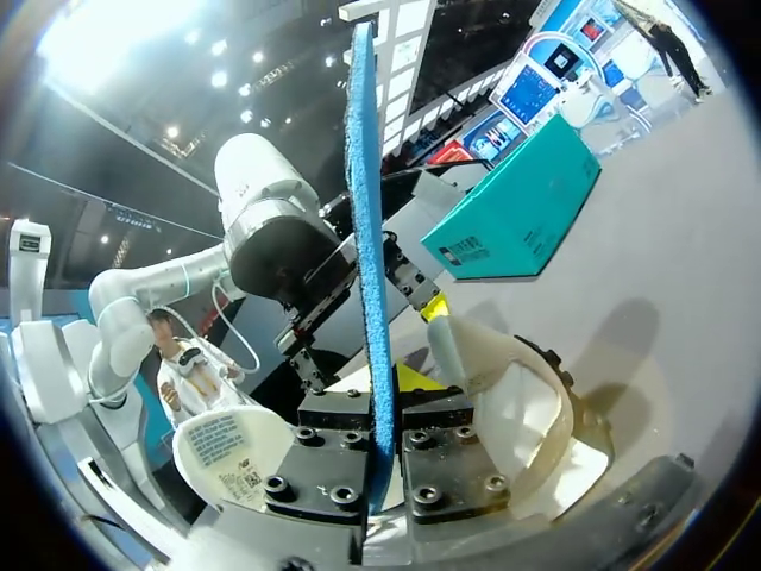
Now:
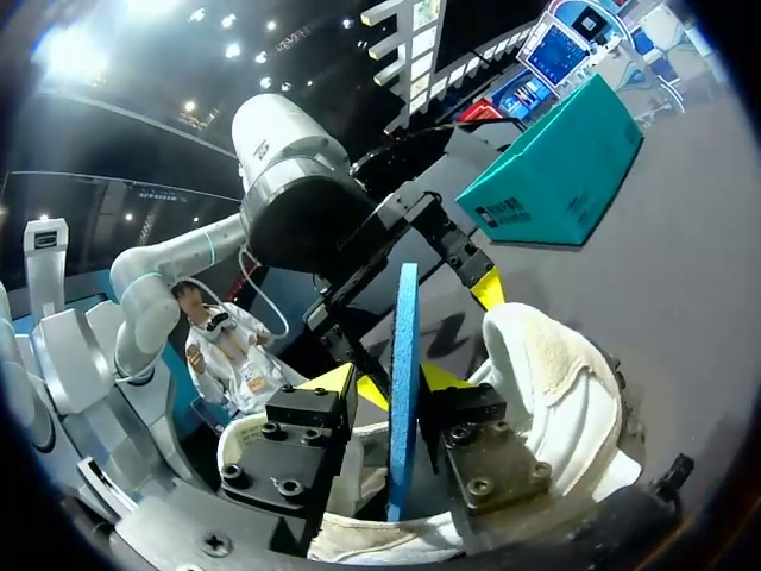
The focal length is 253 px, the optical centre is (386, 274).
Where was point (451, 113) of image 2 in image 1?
[422, 156]
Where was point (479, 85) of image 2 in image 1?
[452, 127]
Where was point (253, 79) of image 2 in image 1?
[235, 111]
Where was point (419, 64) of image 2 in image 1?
[394, 106]
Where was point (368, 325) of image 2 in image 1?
[339, 364]
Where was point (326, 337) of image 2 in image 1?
[294, 359]
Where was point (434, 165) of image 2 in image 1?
[403, 209]
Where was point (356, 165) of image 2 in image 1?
[328, 207]
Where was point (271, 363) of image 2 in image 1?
[242, 400]
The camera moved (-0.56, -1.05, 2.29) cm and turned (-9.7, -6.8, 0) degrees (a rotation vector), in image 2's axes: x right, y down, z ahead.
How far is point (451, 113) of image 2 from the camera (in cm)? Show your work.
Same point in image 1: (422, 156)
Lens distortion: too large to triangulate
Depth by eye ≈ 524.7 cm
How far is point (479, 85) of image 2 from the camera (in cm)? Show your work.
Same point in image 1: (452, 127)
Lens distortion: too large to triangulate
Depth by eye ≈ 497.2 cm
